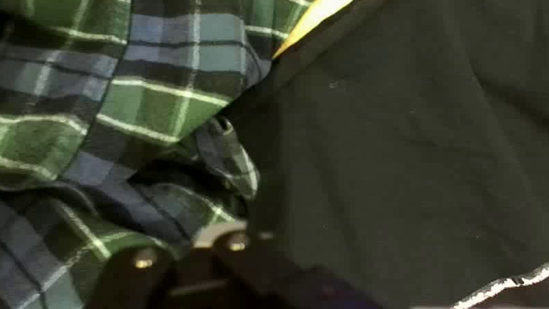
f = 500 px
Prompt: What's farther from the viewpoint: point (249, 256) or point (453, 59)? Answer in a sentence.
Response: Point (453, 59) is the more distant one.

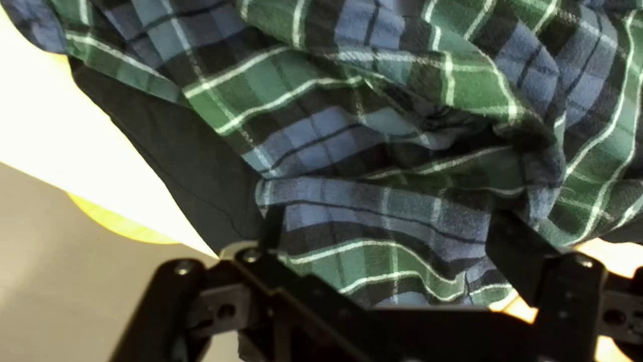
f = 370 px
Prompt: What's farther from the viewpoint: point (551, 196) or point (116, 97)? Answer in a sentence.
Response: Point (116, 97) is the more distant one.

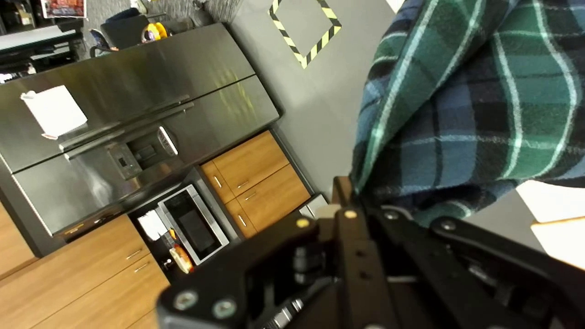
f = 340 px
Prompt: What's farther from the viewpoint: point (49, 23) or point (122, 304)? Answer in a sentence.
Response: Point (49, 23) is the more distant one.

